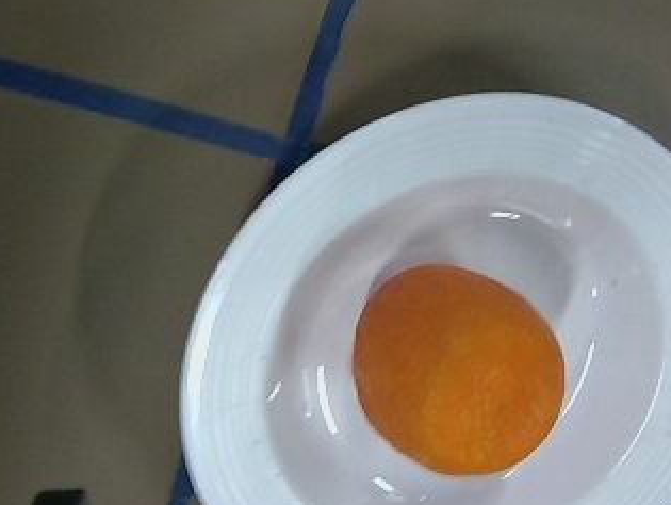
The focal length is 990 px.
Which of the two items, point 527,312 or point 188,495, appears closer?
point 527,312

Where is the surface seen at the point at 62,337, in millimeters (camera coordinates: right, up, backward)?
(-101, -31, -366)

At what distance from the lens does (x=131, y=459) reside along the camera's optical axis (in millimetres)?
392

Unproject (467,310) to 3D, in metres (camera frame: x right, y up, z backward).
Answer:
(0.045, -0.019, -0.342)

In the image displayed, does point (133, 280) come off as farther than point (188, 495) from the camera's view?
No

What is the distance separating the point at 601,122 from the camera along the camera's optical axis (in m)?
0.357

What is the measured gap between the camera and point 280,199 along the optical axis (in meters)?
0.334

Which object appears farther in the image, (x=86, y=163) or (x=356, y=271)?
(x=356, y=271)

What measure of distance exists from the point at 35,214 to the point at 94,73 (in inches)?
2.16

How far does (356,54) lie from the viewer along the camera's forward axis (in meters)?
0.354

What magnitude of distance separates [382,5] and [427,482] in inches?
7.76

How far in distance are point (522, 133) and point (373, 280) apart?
0.259ft

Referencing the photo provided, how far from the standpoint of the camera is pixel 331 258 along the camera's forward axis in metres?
0.360

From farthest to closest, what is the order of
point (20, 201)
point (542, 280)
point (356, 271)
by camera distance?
point (542, 280), point (356, 271), point (20, 201)

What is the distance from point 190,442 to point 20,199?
106 mm

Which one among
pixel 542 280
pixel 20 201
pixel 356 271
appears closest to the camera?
pixel 20 201

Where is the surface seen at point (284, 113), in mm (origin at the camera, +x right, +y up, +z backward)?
(-19, 50, -356)

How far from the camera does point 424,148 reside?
34.4cm

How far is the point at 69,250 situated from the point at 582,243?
196 millimetres

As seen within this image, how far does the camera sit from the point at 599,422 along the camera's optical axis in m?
0.423

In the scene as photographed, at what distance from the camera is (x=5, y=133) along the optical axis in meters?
0.333

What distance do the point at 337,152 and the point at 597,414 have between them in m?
0.173

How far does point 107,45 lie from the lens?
0.331 metres
